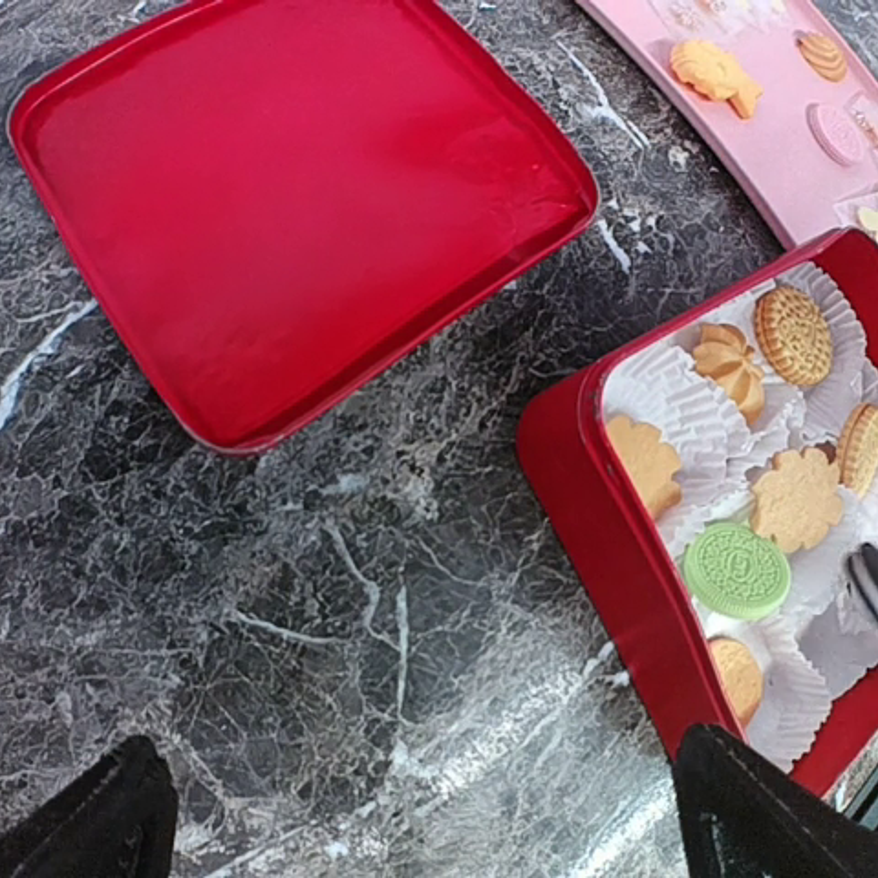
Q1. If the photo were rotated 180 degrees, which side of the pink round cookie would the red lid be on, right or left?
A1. Right.

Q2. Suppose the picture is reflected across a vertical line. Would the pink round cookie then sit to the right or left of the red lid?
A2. Left.

